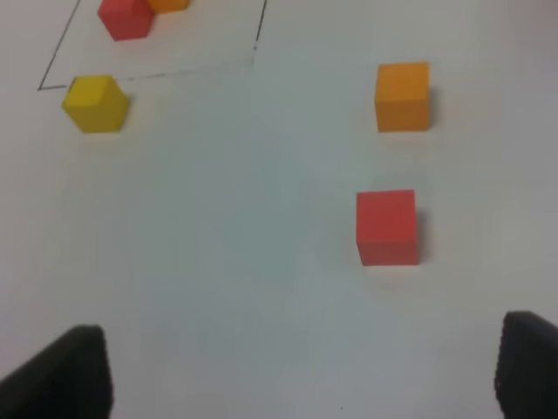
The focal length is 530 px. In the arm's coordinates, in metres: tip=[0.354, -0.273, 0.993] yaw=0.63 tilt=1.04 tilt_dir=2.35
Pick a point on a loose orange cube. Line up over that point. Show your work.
Loose orange cube: at (403, 97)
Going straight down, the gripper lands: below the picture
Gap right in the picture ≈ 0.056 m
Gap up in the picture ≈ 0.266 m
Picture right, in the arm's axes = (cos(yaw), sin(yaw)) = (cos(0.63), sin(0.63)) = (0.808, 0.589)
Picture up, in the arm's axes = (-sin(yaw), cos(yaw)) = (-0.589, 0.808)
Move = gap right × picture right + gap up × picture up = 0.056 × (0.808, 0.589) + 0.266 × (-0.589, 0.808) = (-0.111, 0.248) m
Target = tip + move = (0.354, -0.273) + (-0.111, 0.248) = (0.243, -0.025) m
Length of the move = √((-0.111)² + 0.248²) = 0.272 m
Already lined up (within 0.02 m)? 0.272 ≥ 0.02, so no
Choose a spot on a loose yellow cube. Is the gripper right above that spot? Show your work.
Loose yellow cube: at (95, 104)
Going straight down, the gripper lands: below the picture
Gap right in the picture ≈ -0.214 m
Gap up in the picture ≈ 0.324 m
Picture right, in the arm's axes = (cos(yaw), sin(yaw)) = (cos(0.63), sin(0.63)) = (0.808, 0.589)
Picture up, in the arm's axes = (-sin(yaw), cos(yaw)) = (-0.589, 0.808)
Move = gap right × picture right + gap up × picture up = -0.214 × (0.808, 0.589) + 0.324 × (-0.589, 0.808) = (-0.364, 0.136) m
Target = tip + move = (0.354, -0.273) + (-0.364, 0.136) = (-0.010, -0.137) m
Length of the move = √((-0.364)² + 0.136²) = 0.389 m
Lined up (within 0.02 m)? 0.389 ≥ 0.02, so no
